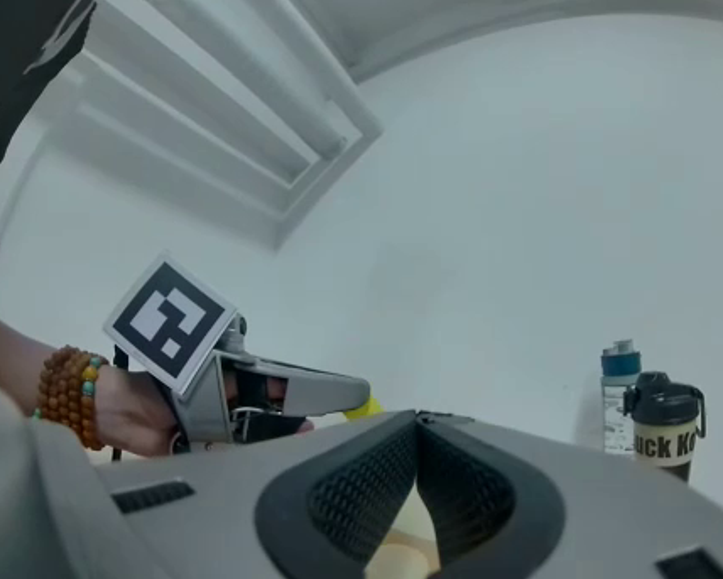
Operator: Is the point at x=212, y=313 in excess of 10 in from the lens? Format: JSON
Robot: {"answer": false}
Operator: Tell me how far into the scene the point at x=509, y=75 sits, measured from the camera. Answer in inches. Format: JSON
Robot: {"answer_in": 25.9}
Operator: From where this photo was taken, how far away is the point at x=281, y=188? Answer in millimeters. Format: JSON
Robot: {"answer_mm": 1200}
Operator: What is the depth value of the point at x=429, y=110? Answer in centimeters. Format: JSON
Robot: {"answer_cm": 82.7}
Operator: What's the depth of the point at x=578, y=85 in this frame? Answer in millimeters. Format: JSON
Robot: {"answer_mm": 499}
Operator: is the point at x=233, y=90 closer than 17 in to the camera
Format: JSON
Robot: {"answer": false}
